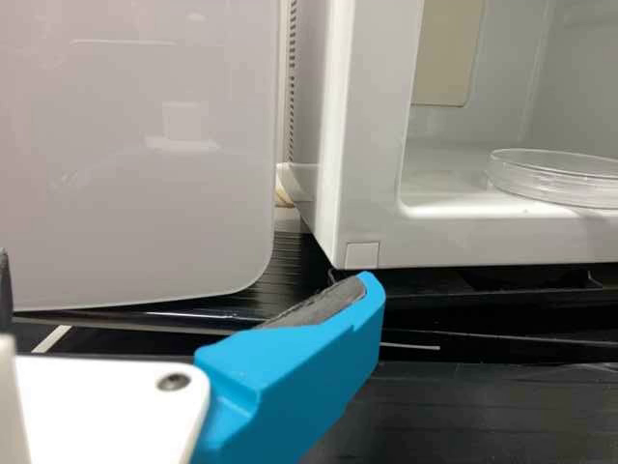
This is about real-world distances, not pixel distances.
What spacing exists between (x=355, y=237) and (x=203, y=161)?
9.5 cm

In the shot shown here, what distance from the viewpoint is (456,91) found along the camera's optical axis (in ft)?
1.65

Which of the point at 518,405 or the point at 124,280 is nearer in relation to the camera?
the point at 518,405

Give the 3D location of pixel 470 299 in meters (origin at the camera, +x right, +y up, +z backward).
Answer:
(0.093, -0.039, -0.250)

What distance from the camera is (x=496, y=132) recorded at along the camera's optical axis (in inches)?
20.57

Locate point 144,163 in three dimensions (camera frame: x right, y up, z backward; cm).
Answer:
(-9.1, 3.7, -24.1)

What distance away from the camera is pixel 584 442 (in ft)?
0.60

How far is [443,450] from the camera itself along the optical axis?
0.18m

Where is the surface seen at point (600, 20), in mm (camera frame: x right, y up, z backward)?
(282, 203, -419)

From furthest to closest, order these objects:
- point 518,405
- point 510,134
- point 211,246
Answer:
point 510,134, point 211,246, point 518,405

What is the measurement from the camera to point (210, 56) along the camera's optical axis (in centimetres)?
22.4

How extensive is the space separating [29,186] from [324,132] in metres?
0.17

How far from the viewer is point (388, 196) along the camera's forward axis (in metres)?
0.23

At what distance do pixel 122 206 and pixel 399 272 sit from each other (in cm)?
16.6

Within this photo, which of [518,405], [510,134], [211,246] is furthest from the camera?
[510,134]

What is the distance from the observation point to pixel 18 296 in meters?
0.26

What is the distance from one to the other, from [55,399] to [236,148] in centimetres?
19.5

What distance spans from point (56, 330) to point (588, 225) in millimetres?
336

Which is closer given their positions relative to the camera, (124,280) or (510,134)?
(124,280)

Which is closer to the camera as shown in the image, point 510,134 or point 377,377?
point 377,377

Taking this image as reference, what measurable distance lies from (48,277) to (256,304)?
127mm

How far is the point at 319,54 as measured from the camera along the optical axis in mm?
245

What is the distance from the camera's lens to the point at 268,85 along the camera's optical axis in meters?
0.23
